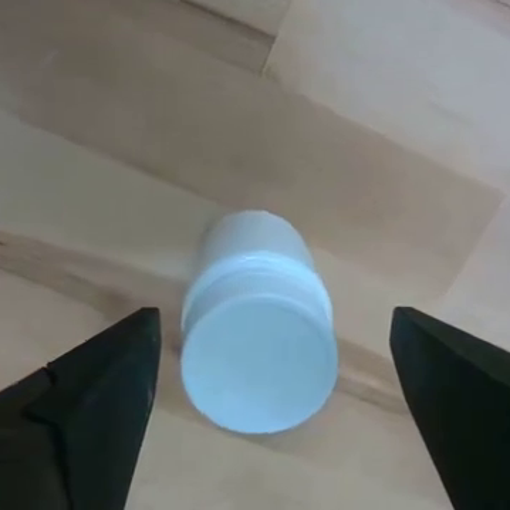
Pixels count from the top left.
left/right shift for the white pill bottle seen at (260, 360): left 0.7 cm
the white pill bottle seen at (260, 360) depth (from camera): 10.1 cm
